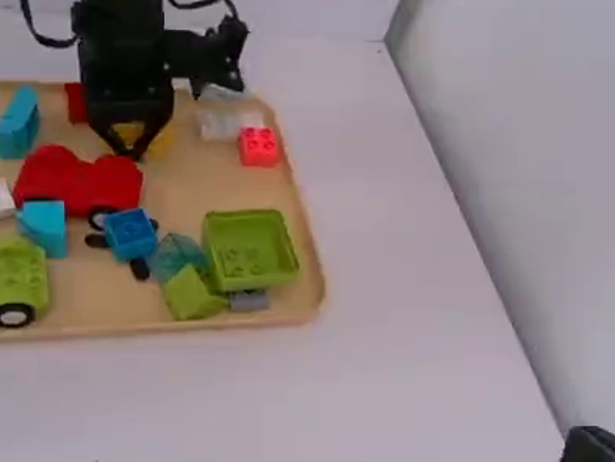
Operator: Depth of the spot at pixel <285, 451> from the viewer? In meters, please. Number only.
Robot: 0.414
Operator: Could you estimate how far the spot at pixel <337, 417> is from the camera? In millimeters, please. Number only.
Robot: 441
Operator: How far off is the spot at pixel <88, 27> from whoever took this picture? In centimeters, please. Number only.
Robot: 41.8
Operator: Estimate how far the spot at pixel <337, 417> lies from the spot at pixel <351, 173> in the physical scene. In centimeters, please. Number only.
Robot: 25.8
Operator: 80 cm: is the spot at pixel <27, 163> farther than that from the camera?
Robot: No.
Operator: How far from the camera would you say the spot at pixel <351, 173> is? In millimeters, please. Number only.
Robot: 613
